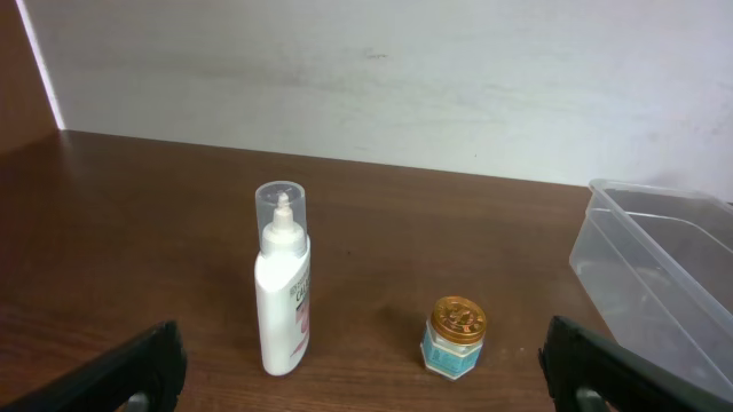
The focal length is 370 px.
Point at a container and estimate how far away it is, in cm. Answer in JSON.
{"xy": [653, 251], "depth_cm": 29.5}
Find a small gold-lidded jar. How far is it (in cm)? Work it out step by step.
Location: (451, 345)
Edge pixels: (440, 374), (467, 300)
Size in pixels = √((467 − 440)² + (374 − 300)²) = 79 px
True size ≈ 6.0 cm
Depth = focal length × true size ÷ size in pixels = 370 × 6.0 ÷ 79 = 28.1 cm
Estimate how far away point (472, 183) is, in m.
0.598
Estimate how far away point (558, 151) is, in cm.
60.7
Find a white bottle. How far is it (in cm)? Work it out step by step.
Location: (283, 258)
Edge pixels: (255, 278), (309, 278)
Size in pixels = 309 − 255 = 54 px
True size ≈ 3.6 cm
Depth = focal length × true size ÷ size in pixels = 370 × 3.6 ÷ 54 = 24.7 cm
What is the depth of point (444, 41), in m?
0.536
